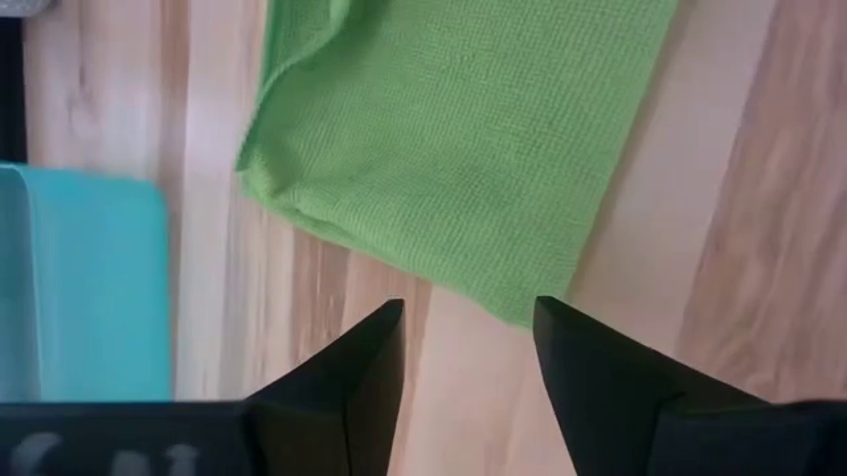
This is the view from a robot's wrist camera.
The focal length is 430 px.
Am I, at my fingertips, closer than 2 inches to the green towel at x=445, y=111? no
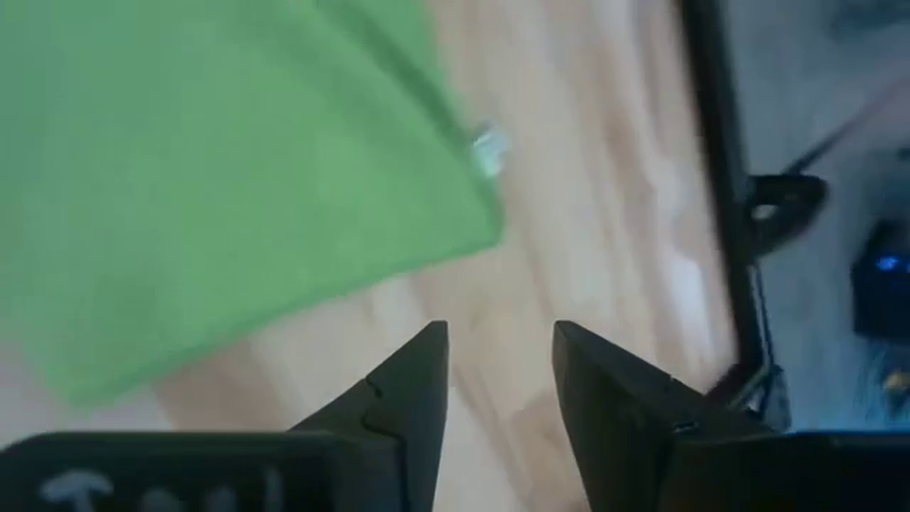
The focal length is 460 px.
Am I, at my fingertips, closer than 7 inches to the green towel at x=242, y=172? yes
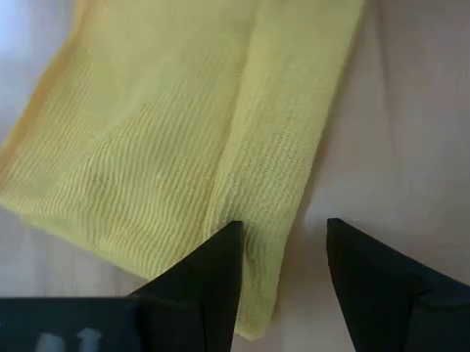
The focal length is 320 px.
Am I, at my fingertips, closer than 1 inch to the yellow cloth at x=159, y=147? no
